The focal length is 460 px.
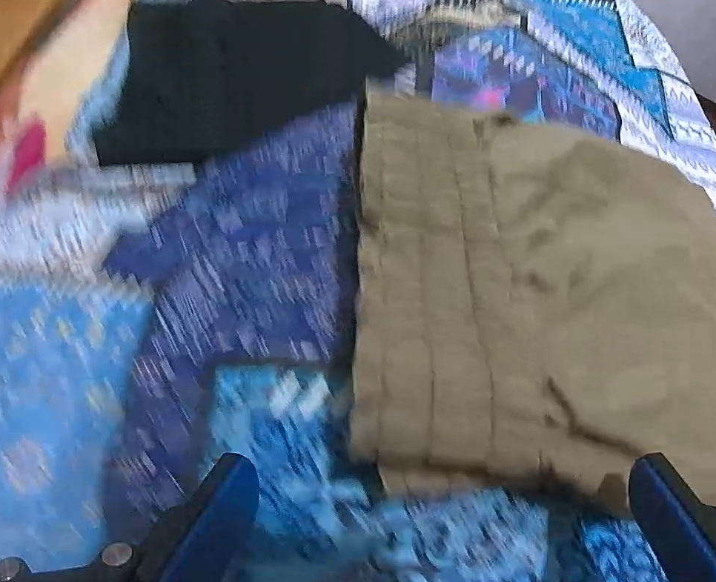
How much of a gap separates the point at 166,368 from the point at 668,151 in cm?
52.6

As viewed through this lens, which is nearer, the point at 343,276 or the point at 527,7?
the point at 343,276

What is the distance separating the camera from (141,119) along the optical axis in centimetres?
30.1

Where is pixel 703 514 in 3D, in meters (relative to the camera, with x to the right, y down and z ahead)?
(0.066, 0.044, 0.062)

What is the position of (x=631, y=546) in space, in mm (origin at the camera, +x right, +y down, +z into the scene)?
(84, 81, 108)

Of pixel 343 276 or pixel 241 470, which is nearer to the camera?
pixel 241 470

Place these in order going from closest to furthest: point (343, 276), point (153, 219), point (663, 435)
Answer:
point (663, 435) < point (343, 276) < point (153, 219)

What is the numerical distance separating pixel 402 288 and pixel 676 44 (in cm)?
221.0

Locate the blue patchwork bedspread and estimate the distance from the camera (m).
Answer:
(264, 268), 0.187 m

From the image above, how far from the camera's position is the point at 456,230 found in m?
0.16

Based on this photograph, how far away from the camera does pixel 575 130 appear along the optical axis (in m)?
0.21

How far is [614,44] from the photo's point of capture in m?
0.49

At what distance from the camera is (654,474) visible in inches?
3.14

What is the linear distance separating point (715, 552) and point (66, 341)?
0.26m

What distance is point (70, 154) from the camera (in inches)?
10.48

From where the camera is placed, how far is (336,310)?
0.558 ft

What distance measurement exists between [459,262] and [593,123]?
0.957 feet

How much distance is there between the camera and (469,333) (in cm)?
13.3
